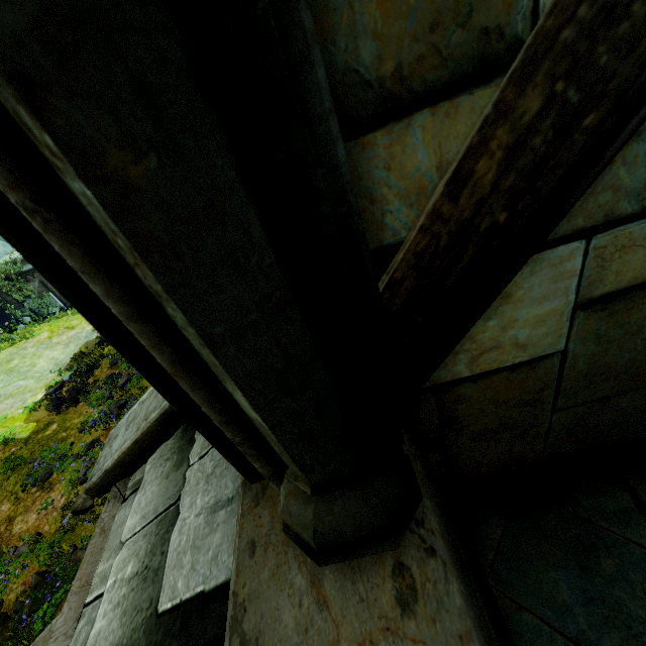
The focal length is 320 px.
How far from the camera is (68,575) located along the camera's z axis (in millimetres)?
7375

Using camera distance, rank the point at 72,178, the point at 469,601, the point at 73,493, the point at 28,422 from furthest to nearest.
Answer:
the point at 28,422
the point at 73,493
the point at 469,601
the point at 72,178

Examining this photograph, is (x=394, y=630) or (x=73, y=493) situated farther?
(x=73, y=493)

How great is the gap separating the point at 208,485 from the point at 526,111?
183 cm

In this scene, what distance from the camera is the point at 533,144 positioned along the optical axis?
67cm

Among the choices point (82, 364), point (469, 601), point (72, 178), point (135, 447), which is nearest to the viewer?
point (72, 178)

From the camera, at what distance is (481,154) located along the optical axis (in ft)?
2.19

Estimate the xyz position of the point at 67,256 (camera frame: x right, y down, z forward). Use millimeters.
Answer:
(-389, -101, 491)

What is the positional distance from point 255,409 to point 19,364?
21.6 metres

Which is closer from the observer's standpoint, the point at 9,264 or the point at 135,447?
the point at 135,447

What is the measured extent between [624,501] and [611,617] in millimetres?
471

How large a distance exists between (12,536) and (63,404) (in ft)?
16.8

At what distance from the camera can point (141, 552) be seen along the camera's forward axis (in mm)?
1775

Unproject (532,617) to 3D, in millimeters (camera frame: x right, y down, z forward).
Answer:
(824, 1158, 1271)

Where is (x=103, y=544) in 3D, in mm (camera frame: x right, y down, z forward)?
(-1553, 1567, 2285)

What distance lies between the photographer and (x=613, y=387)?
4.17 ft

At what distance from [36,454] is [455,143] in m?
15.0

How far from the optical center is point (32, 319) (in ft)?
65.7

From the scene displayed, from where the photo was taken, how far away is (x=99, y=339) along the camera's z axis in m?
15.6

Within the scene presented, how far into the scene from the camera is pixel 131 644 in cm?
139

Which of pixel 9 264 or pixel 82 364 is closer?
pixel 82 364

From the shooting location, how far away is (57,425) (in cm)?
1191

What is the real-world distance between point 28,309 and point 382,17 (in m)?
28.7
